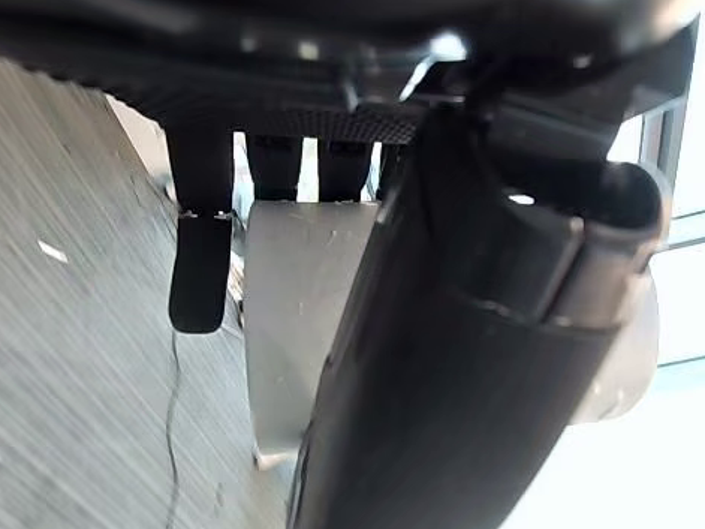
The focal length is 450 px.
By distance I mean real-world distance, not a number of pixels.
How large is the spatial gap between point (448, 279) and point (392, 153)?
0.077 meters

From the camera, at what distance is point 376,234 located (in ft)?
0.221

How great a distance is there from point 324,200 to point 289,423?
70 millimetres

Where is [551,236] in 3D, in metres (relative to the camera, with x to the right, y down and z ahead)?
(0.021, -0.003, 0.049)

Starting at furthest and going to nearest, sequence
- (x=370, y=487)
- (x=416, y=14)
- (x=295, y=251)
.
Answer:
(x=295, y=251)
(x=370, y=487)
(x=416, y=14)

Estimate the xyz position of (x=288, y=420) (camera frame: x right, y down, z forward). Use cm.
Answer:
(-1.9, 4.4, 13.2)

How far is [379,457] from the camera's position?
0.219 ft

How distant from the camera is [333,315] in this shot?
132mm

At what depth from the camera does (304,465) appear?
0.085 metres

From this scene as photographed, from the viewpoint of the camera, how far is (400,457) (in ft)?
0.213

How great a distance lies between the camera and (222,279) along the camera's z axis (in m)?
0.141

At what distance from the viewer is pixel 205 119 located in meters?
0.084

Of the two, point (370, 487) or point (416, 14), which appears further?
point (370, 487)

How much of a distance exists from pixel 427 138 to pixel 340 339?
0.034m

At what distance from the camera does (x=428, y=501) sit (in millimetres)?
67

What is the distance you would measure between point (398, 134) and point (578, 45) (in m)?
0.048

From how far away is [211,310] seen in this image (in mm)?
141

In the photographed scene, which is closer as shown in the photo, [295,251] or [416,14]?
[416,14]

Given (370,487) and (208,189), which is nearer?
(370,487)

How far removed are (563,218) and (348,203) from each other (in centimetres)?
10.4

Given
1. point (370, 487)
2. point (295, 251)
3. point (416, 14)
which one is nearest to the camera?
point (416, 14)

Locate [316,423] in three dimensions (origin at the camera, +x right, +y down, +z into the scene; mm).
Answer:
(-7, 28, 82)

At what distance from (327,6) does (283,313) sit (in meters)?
0.100
